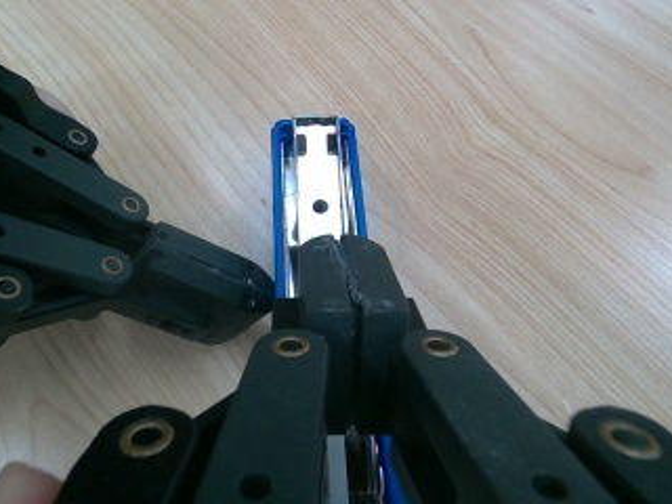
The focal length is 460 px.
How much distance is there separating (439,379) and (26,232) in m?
0.084

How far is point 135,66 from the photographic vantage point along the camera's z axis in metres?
0.192

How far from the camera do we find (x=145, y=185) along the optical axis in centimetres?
16.6

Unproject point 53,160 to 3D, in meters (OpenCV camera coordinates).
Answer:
(-0.066, -0.022, 0.102)

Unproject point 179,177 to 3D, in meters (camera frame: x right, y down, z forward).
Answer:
(-0.059, -0.028, 0.168)

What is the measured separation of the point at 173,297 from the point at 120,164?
0.276 ft

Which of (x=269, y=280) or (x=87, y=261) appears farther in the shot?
(x=269, y=280)

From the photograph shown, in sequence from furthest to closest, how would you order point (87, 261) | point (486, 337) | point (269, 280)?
1. point (486, 337)
2. point (269, 280)
3. point (87, 261)

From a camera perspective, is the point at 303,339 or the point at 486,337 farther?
the point at 486,337

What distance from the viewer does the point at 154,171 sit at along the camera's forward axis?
0.169 m

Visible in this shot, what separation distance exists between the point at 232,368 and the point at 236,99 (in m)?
0.111

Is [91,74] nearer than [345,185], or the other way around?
[345,185]

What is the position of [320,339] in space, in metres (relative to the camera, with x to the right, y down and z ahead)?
(-0.003, 0.014, 0.073)

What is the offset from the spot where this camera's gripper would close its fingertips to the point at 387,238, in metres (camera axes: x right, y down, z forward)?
(0.018, -0.011, 0.051)

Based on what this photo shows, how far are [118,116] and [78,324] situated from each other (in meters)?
0.087

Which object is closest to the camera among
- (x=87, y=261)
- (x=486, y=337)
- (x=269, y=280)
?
(x=87, y=261)

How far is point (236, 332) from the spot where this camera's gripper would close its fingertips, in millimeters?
36

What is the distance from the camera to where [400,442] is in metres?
0.073

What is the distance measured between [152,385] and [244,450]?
0.098m

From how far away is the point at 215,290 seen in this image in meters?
0.114

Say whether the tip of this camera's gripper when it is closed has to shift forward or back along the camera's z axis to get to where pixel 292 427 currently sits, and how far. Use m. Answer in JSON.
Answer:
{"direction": "back", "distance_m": 0.059}

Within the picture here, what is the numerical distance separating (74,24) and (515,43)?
0.203 m

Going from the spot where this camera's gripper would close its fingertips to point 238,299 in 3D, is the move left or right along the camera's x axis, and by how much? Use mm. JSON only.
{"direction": "left", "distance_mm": 26}

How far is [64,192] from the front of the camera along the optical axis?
4.02 inches

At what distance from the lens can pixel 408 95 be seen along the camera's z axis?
19.5cm

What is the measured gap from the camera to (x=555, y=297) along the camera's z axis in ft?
0.522

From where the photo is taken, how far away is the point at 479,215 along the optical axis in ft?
0.561
